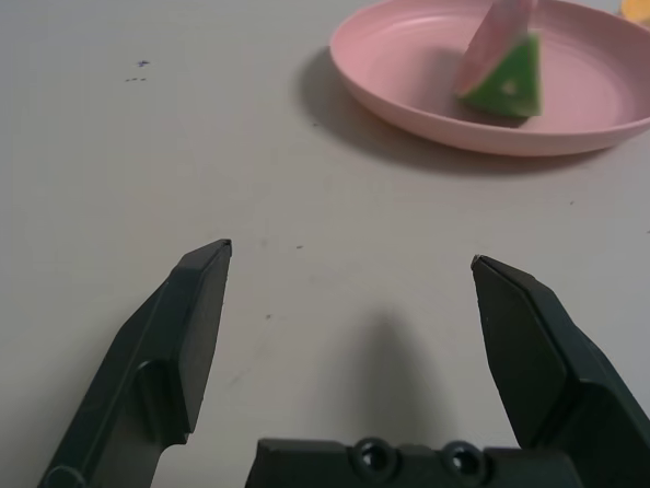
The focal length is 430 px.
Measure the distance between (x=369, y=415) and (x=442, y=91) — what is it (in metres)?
0.20

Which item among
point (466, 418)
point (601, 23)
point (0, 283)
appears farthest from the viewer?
point (601, 23)

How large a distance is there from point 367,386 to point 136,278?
0.365 feet

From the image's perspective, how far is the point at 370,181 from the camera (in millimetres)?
221

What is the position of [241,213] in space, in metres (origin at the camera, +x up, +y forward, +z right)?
(0.015, 0.212, -0.041)

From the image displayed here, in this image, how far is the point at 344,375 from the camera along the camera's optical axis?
0.496 feet

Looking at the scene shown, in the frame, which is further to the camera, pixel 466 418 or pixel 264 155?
pixel 264 155

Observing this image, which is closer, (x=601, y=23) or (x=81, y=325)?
(x=81, y=325)

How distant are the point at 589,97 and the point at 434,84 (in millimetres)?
90

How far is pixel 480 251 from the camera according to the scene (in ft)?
0.61

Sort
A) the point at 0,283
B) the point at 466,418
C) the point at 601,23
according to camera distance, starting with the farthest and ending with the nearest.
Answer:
the point at 601,23
the point at 0,283
the point at 466,418

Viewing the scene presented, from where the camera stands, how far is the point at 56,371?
0.529ft

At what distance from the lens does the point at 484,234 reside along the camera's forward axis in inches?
7.47

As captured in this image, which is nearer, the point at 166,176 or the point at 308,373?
the point at 308,373

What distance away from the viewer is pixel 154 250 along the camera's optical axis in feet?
0.65

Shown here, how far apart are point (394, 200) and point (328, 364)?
0.296 ft

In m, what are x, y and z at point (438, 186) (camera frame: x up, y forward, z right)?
(0.029, 0.216, 0.056)

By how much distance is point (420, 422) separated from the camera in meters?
0.14

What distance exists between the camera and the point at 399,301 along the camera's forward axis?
17.0 cm

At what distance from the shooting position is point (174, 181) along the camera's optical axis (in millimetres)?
233

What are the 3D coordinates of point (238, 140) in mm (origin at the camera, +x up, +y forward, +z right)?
(61, 253, -51)

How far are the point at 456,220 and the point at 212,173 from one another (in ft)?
0.43

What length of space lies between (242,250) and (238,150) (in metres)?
0.08
